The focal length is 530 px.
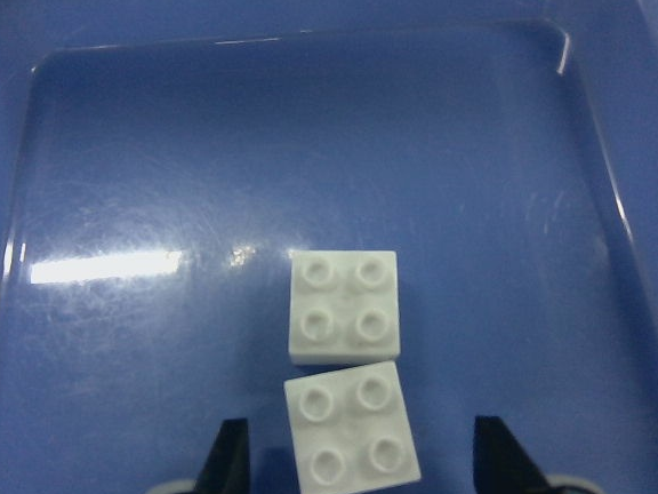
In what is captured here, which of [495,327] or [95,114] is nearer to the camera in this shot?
[495,327]

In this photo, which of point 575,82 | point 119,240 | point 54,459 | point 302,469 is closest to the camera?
point 302,469

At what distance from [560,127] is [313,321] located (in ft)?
0.401

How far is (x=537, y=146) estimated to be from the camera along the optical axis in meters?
0.196

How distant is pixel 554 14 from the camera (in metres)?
0.213

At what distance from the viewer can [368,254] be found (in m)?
0.159

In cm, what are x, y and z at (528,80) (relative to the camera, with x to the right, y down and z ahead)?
(7.8, -6.5, 20.7)

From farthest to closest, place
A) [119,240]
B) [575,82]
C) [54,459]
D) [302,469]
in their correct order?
[575,82] > [119,240] > [54,459] > [302,469]

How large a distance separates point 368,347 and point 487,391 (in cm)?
4.4

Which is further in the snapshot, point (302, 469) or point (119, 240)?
point (119, 240)

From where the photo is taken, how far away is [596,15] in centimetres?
20.2

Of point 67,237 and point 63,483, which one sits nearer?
point 63,483

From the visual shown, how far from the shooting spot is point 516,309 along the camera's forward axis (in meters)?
0.173

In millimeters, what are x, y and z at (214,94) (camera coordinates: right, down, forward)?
(-45, -60, 206)

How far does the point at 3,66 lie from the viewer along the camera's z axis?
7.89 inches

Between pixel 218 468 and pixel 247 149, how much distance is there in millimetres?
115

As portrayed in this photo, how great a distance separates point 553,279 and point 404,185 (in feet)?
0.195

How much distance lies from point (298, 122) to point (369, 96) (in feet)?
0.097

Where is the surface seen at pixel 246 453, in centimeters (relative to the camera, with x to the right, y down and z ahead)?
(-2.2, 5.6, 14.3)

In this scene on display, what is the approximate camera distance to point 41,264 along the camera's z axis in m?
0.181

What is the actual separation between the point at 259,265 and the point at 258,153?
0.044m

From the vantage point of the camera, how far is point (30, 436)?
0.527 feet

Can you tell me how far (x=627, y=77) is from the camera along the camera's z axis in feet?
0.621
